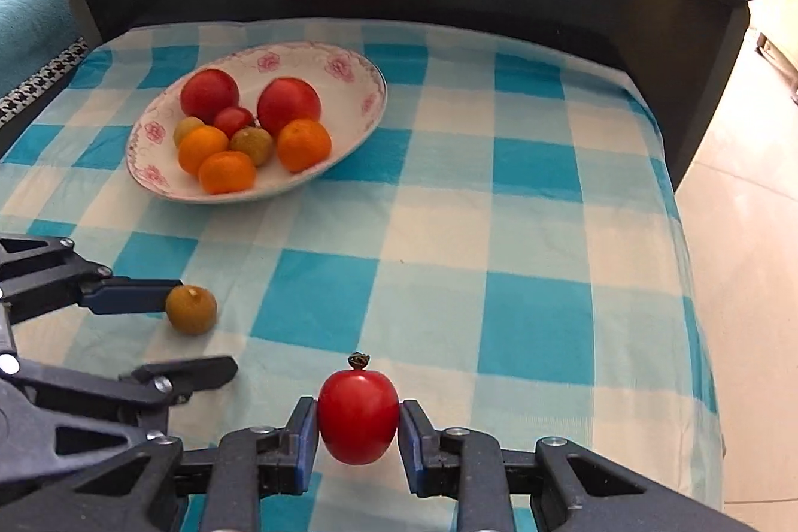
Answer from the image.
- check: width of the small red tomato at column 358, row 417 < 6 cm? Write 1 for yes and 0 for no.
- 1
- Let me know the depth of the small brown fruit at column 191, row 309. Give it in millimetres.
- Approx. 210 mm
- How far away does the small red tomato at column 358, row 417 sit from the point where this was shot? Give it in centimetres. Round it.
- Approx. 13 cm
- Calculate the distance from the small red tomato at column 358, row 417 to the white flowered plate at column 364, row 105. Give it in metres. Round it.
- Approx. 0.22 m
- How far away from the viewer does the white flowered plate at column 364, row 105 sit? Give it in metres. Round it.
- Approx. 0.28 m
